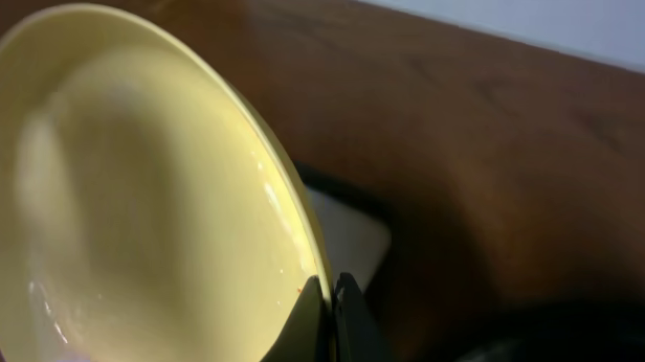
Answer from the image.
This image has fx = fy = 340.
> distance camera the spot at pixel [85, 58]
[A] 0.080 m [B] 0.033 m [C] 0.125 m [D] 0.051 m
[C] 0.125 m
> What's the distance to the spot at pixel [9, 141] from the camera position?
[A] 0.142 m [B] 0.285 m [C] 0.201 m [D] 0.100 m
[A] 0.142 m
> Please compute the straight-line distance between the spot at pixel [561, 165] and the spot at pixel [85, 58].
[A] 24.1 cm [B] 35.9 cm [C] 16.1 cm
[B] 35.9 cm
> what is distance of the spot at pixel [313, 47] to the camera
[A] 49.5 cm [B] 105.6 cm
[A] 49.5 cm
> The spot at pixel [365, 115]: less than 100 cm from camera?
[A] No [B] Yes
[B] Yes
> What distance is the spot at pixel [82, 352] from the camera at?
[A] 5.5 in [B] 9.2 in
[A] 5.5 in
